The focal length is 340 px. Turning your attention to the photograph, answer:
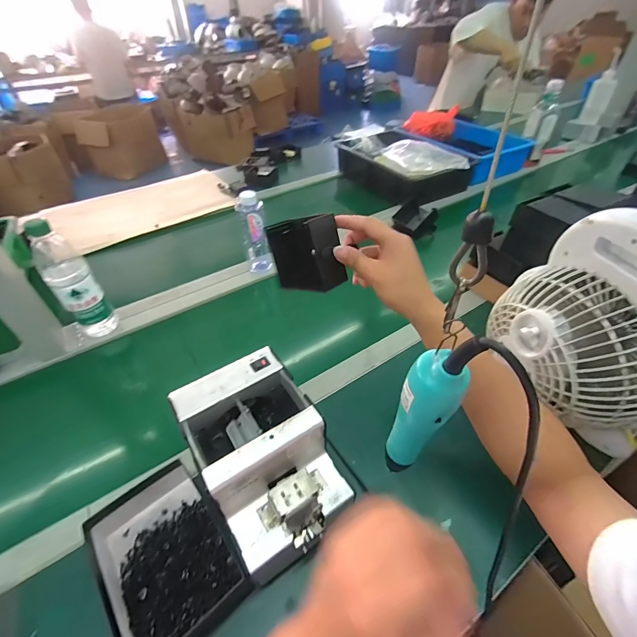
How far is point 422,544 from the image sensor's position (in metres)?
0.201

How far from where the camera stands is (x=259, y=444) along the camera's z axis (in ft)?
1.069

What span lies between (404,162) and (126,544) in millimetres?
1076

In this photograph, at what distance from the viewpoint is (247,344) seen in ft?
2.839

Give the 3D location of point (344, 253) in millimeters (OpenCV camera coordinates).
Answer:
(28, -71, 371)

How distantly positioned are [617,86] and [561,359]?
152.9 centimetres

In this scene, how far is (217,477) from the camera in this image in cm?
30.6

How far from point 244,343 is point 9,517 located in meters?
0.514

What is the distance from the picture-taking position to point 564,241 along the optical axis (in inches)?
16.70

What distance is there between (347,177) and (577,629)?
3.955ft

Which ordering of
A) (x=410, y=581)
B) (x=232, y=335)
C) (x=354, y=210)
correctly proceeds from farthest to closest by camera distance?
(x=354, y=210)
(x=232, y=335)
(x=410, y=581)

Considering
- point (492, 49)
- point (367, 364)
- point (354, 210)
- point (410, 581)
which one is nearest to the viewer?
point (410, 581)

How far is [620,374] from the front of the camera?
35.0 cm

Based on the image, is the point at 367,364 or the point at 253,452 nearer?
the point at 253,452

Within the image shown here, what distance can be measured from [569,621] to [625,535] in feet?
0.714

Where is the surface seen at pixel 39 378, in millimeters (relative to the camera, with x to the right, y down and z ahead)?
(-524, 113, 638)

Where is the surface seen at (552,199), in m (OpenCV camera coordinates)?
(0.397, -0.203, 0.577)

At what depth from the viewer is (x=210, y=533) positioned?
389mm

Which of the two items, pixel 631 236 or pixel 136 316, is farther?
pixel 136 316

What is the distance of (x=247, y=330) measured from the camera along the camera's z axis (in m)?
0.854

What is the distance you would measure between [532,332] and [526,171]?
1124 millimetres

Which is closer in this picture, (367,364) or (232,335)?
(367,364)

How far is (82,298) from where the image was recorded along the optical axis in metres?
0.588
